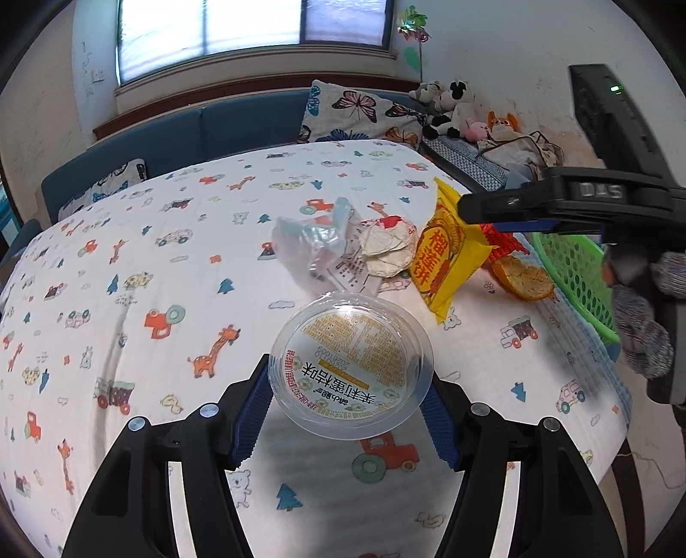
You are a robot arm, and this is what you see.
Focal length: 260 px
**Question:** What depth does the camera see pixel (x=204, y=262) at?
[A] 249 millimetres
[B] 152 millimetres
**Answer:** A

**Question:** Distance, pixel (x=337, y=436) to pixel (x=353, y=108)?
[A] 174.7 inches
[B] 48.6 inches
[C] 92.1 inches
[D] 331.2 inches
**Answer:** B

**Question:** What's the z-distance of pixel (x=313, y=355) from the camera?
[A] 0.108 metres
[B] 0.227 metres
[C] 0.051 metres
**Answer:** A

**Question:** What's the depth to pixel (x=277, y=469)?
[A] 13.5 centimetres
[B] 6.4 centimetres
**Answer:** A

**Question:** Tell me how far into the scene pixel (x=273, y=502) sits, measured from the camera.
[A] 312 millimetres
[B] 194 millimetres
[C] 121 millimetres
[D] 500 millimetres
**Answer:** C

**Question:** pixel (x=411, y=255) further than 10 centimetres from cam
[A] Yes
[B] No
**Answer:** A

